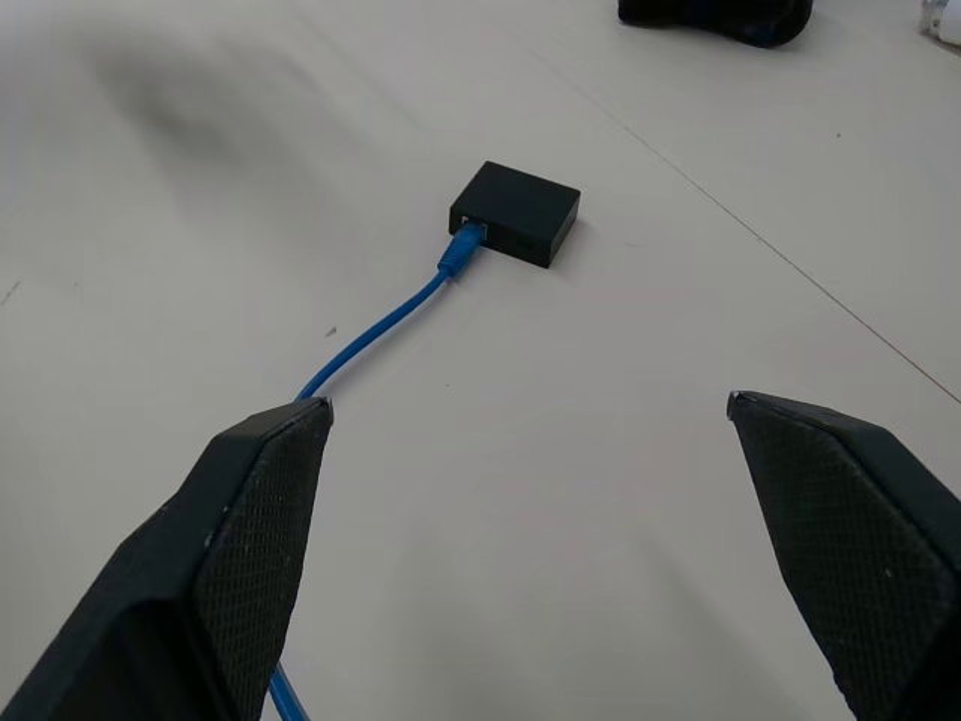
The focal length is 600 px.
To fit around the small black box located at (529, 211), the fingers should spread 56 mm.
